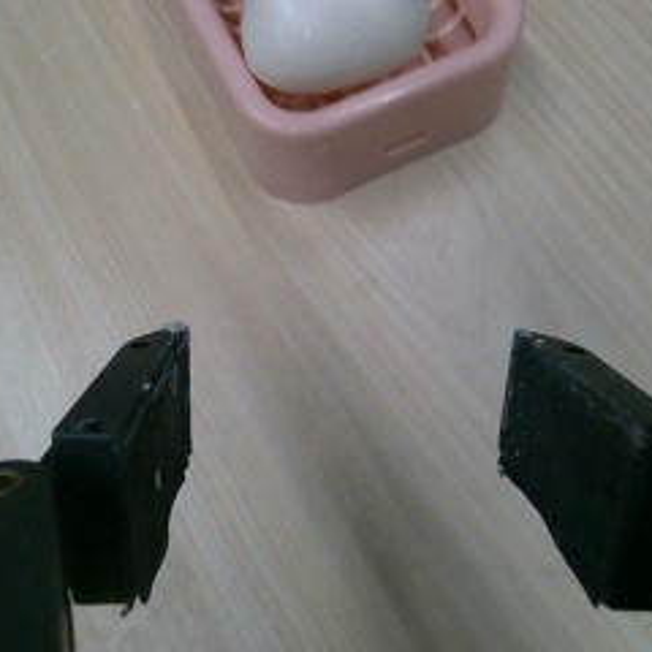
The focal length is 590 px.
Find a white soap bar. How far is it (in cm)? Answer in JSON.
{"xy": [324, 47], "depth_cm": 14.9}
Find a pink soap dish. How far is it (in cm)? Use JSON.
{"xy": [321, 142], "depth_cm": 15.7}
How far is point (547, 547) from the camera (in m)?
0.150
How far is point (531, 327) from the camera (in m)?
0.166
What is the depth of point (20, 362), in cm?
17.5
